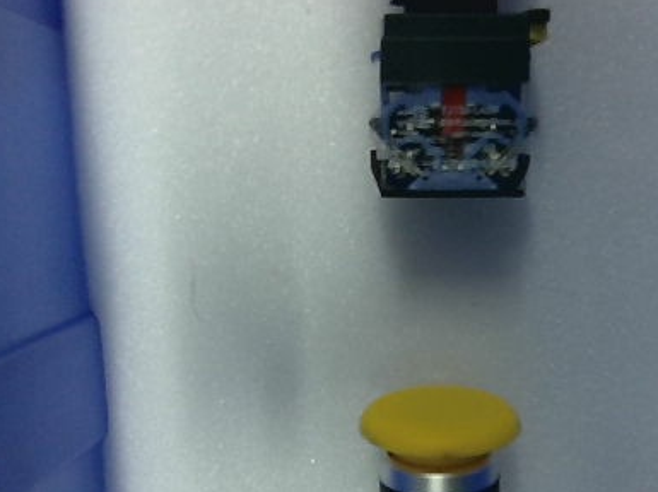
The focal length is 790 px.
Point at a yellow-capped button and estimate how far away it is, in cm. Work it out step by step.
Position in the image: (441, 427)
Edges: (361, 427), (518, 427)
Span in pixels = 518 - 361 = 157 px
Physical span ~ 3.9 cm
Distance from the camera = focal length * physical span / span in pixels = 790 * 3.9 / 157 = 19.6 cm
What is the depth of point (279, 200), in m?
0.205
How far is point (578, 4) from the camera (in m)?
0.198
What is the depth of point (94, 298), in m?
0.208
